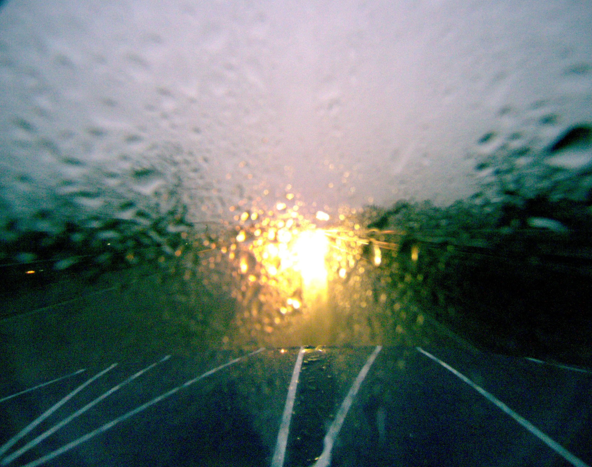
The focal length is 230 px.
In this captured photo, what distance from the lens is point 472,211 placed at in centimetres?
5881

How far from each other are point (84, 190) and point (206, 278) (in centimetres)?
1289

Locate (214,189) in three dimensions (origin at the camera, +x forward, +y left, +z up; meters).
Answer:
(24.08, 8.54, 4.62)

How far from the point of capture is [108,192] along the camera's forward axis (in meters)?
17.5

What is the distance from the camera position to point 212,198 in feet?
85.5

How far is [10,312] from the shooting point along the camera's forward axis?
5598mm

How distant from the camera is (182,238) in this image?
22646 millimetres

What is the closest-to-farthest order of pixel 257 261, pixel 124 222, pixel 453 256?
pixel 453 256 < pixel 257 261 < pixel 124 222

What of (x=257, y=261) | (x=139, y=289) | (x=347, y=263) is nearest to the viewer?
(x=139, y=289)

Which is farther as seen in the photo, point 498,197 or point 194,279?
point 498,197

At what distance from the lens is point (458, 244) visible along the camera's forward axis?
19.2 feet

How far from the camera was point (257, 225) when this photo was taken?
65.0 meters

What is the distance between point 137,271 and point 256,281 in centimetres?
701

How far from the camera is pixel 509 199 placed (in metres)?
22.4

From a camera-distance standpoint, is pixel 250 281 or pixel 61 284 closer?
pixel 250 281

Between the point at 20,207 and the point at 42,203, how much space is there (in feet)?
6.69

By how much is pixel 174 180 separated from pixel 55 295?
56.2 ft

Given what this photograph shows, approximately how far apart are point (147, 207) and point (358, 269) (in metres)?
19.6

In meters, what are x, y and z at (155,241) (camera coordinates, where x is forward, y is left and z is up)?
(22.39, 13.58, -0.79)

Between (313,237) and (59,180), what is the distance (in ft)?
72.2

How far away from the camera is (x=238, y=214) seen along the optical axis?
62867mm

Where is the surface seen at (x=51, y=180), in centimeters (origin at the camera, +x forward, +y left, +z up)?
(1557, 1625, 351)

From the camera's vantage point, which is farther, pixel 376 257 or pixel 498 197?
pixel 498 197
